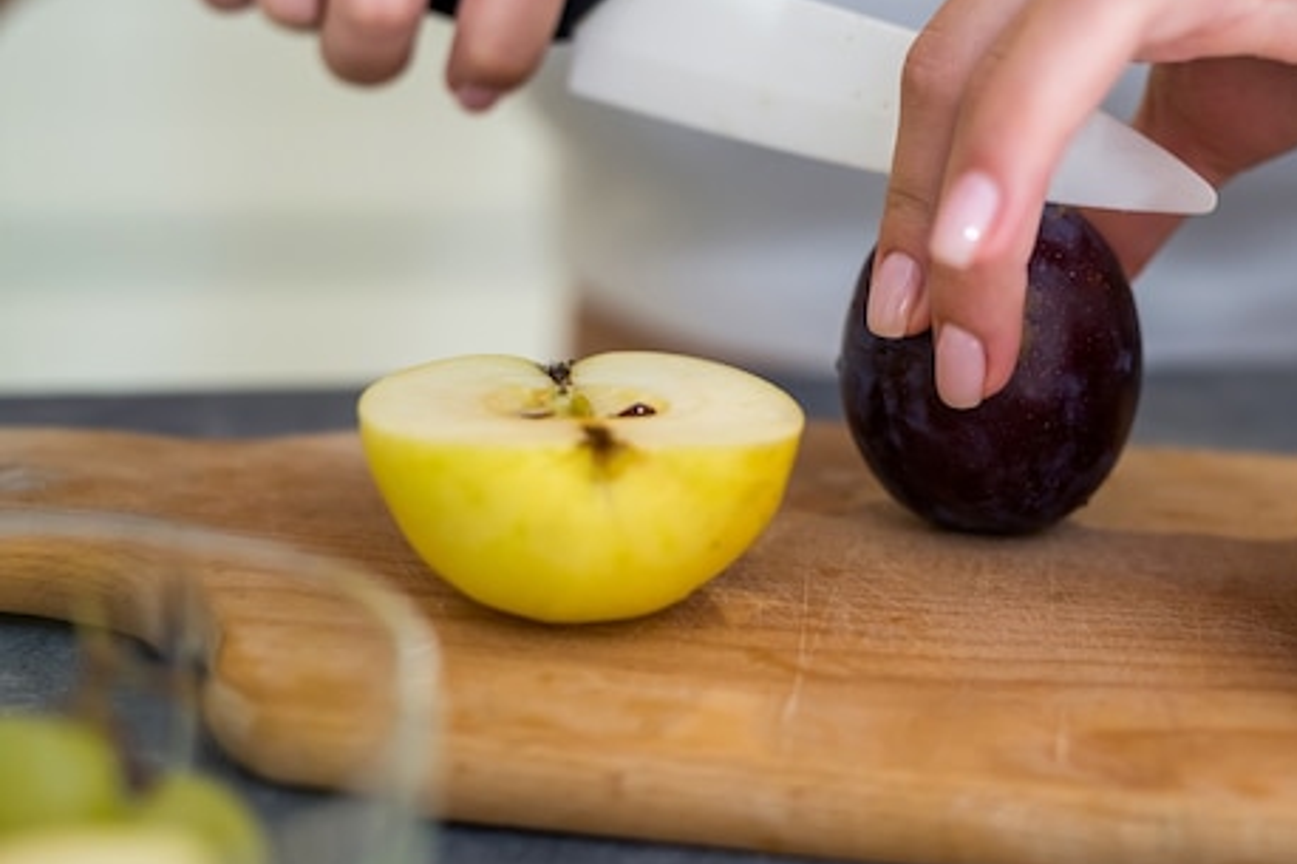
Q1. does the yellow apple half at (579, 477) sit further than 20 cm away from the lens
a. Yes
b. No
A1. a. Yes

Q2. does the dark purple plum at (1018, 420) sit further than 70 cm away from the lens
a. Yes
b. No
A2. b. No

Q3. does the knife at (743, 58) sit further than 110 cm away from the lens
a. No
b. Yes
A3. a. No

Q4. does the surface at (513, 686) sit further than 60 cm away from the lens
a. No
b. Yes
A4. a. No

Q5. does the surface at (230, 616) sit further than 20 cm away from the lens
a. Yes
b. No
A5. a. Yes

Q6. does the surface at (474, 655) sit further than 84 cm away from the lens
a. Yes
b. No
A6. b. No

